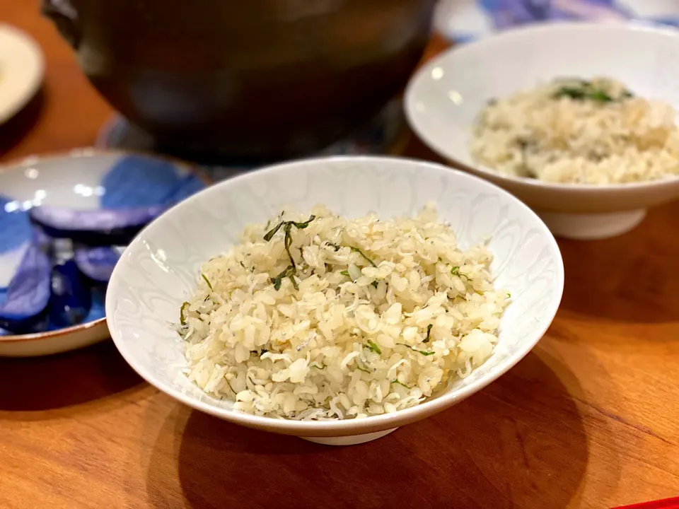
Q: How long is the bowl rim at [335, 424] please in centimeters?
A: 13.7 centimetres.
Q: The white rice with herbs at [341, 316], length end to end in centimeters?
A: 11.0 centimetres.
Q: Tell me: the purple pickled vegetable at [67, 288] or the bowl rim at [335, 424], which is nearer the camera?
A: The bowl rim.
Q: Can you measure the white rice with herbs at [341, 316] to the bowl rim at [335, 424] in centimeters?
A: 4.1 centimetres.
